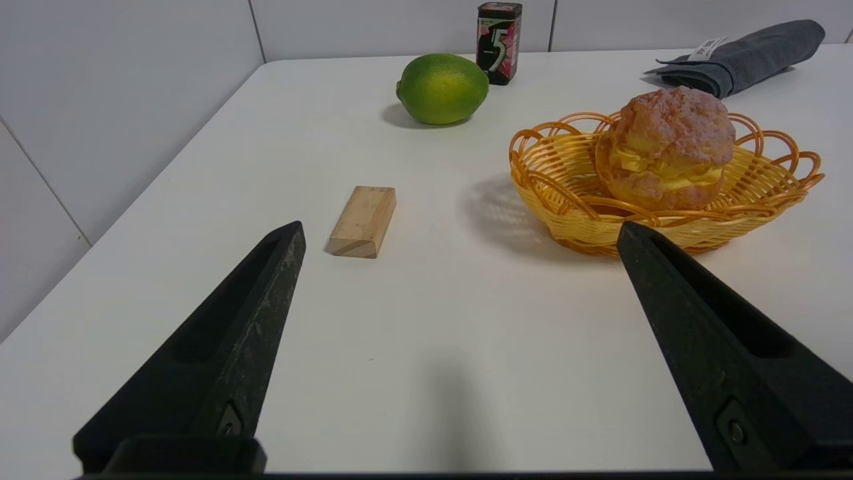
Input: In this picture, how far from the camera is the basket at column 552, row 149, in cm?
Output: 29.6 cm.
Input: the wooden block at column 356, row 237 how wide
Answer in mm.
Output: 32 mm.
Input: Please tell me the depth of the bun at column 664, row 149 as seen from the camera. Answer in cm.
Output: 23.7 cm.
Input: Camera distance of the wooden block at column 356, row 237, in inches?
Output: 10.8 in.
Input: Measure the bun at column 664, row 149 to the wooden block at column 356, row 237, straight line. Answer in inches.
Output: 7.3 in.
